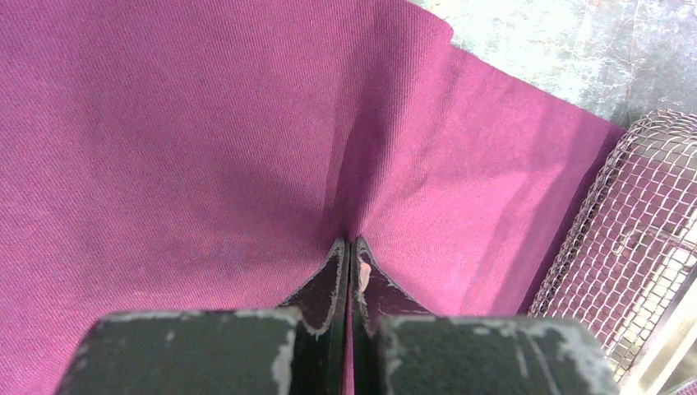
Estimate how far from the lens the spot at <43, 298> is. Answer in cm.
The depth is 11.1 cm.

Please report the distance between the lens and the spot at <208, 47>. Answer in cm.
10.6 cm from the camera.

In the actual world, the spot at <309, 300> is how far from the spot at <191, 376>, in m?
Roughly 0.052 m in a straight line.

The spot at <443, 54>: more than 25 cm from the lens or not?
no

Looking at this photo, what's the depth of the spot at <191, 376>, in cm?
Roughly 3.0 cm from the viewpoint.

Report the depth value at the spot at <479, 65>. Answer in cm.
Approximately 14.6 cm.

